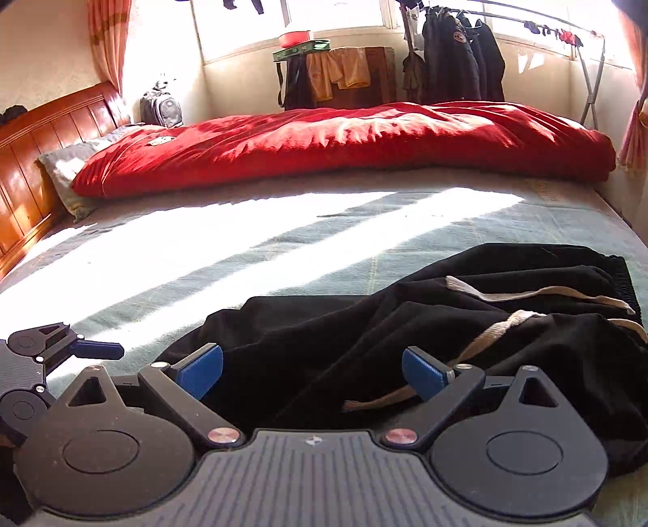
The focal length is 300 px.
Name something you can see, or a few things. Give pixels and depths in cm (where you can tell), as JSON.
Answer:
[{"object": "white drawstring", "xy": [508, 296], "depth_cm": 23.9}, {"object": "trousers", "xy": [364, 332]}, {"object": "red quilt", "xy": [344, 142], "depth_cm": 63.8}, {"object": "wooden headboard", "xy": [28, 162]}, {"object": "pillow", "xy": [60, 170]}]

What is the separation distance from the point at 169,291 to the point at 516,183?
725mm

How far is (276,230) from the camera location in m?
0.512

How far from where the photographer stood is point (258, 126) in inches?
33.46

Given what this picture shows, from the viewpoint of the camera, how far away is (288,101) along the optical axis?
160.9 cm

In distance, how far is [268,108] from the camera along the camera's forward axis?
2.172 m

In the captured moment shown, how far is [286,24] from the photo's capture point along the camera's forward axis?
173.4 cm

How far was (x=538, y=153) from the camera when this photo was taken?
1.750 feet

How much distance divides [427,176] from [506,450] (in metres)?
0.648

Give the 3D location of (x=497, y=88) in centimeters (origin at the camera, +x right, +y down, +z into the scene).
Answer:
(116.6, -120.1, 137.7)

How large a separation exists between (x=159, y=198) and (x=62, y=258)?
0.348 meters

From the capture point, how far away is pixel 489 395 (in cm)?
7.2

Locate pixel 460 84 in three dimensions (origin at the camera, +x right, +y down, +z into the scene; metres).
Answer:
(0.693, -0.920, 1.098)

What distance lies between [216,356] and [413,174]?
2.035ft

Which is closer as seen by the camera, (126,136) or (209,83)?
(126,136)

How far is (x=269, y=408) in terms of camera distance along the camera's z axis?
0.670 feet

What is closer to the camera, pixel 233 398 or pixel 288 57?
pixel 233 398

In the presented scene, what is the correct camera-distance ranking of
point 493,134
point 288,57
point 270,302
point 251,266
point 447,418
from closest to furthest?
point 447,418, point 270,302, point 251,266, point 493,134, point 288,57
